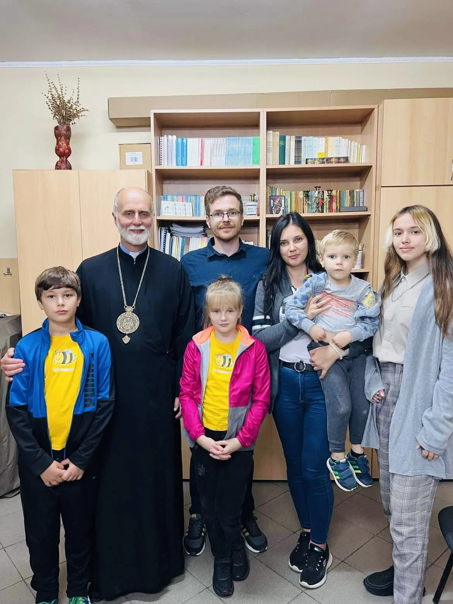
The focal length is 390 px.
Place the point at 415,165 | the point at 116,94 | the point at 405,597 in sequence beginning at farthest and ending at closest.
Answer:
1. the point at 116,94
2. the point at 415,165
3. the point at 405,597

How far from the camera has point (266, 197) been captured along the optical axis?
2.89m

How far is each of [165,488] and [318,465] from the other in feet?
2.28

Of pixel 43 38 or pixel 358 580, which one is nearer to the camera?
pixel 358 580

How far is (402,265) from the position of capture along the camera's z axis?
5.22ft

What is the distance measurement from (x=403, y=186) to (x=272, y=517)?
2.24 metres

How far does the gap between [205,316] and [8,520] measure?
1780 millimetres

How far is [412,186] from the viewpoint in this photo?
257 centimetres

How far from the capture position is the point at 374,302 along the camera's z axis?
164 cm

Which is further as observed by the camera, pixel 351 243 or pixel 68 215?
pixel 68 215

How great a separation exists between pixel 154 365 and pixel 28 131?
2.57 meters

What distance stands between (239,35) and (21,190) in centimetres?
184

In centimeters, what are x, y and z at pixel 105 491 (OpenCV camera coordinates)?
(-52, 81, 168)

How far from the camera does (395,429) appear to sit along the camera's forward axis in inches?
58.4

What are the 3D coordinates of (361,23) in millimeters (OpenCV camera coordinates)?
(900, -1853, 2615)

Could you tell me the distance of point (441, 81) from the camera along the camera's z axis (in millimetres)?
3121

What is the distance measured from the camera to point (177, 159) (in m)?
2.84

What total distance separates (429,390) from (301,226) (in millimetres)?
849

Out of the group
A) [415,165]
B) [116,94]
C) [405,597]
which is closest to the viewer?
[405,597]

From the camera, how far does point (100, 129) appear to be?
125 inches

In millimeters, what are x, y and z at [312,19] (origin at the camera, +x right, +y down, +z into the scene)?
(563, -1844, 2570)

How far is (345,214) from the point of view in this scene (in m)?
2.74
